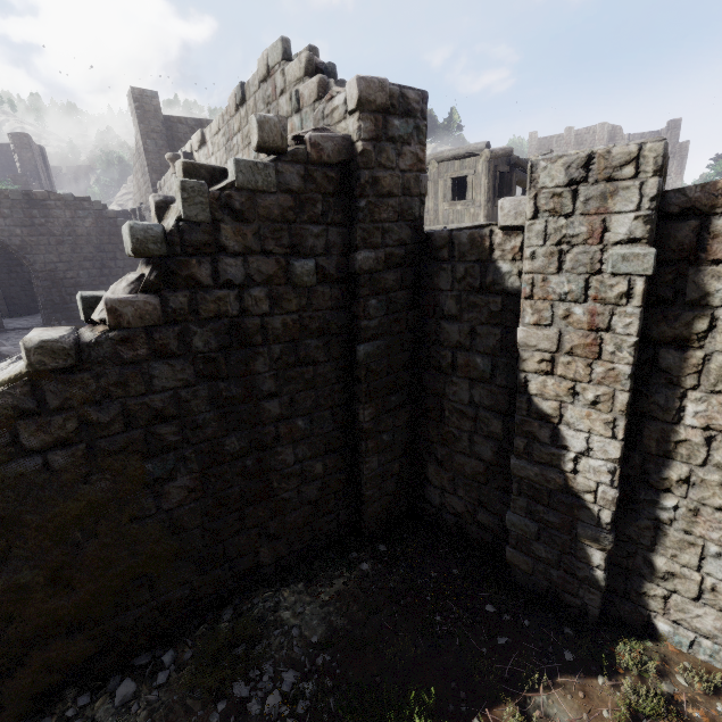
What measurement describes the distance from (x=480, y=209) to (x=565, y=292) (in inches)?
455

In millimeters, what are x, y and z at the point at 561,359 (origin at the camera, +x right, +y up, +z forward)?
(2587, 17, 4707)

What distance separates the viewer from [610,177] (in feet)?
12.9

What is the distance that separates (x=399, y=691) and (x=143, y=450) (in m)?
4.44

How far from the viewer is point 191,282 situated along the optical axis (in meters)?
4.51

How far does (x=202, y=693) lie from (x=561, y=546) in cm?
517

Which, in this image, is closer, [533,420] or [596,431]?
[596,431]

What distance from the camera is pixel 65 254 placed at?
18.6m

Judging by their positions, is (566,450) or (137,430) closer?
(137,430)

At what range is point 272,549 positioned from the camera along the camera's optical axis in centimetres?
608

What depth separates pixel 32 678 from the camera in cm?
426

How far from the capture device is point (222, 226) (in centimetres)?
456

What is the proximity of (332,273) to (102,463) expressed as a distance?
3.89 metres

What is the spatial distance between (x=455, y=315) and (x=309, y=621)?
5.23m

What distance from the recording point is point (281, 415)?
565cm

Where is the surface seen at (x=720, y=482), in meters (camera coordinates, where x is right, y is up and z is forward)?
(4.23, -1.43, 4.29)

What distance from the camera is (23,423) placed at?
3.86m

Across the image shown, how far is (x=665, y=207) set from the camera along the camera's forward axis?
4002 millimetres

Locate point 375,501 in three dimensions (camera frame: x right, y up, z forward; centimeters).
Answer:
(28, -266, 688)

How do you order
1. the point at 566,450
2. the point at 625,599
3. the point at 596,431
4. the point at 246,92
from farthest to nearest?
1. the point at 246,92
2. the point at 625,599
3. the point at 566,450
4. the point at 596,431

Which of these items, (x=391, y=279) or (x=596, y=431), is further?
(x=391, y=279)

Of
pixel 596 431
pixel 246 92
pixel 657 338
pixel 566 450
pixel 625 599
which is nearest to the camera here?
pixel 657 338

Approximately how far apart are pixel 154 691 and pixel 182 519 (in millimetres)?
2016
